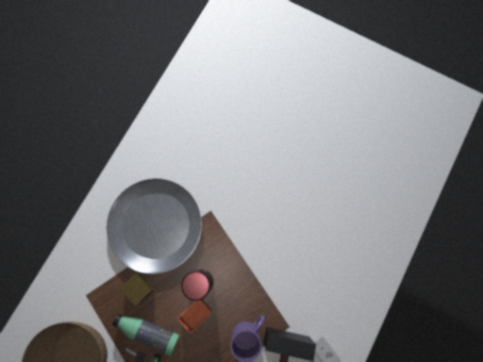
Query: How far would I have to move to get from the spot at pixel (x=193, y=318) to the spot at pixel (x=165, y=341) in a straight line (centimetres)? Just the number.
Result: 9.0
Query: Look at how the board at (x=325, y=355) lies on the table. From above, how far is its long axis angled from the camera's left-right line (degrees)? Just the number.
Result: 52
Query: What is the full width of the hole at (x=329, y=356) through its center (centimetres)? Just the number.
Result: 1.9
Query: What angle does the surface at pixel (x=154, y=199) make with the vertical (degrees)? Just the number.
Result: 90
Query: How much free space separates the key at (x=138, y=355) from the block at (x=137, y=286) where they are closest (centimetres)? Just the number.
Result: 10.8
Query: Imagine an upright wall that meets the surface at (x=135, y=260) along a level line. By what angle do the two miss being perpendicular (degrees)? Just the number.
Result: 29
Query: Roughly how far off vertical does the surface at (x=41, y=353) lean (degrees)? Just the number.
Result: 17
